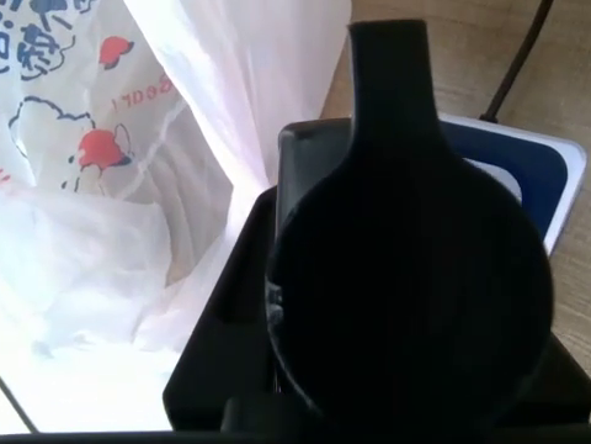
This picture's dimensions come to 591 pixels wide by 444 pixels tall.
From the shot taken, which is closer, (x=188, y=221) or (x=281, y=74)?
(x=281, y=74)

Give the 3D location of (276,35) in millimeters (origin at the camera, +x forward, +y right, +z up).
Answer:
(205, -10, 96)

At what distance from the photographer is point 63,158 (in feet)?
1.105

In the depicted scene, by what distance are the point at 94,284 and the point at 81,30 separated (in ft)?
0.589

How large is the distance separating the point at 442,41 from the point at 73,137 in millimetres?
291

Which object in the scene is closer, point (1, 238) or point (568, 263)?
point (568, 263)

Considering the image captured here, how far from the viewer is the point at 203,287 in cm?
28.8

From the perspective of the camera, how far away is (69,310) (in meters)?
0.275

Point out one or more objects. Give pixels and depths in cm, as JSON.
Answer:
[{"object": "scanner", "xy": [543, 167], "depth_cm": 13.1}]

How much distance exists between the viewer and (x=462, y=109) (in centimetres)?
21.2

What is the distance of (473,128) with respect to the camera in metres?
0.144

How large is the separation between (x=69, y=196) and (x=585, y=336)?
34.5 cm

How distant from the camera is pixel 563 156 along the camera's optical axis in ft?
0.419

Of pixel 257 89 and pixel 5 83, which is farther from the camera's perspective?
pixel 5 83

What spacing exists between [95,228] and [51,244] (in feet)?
0.102

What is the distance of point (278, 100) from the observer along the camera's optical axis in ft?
0.702

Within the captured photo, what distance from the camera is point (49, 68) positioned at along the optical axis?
0.296 meters

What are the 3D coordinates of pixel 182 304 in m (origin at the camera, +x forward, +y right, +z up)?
(0.283, -0.078, -0.057)
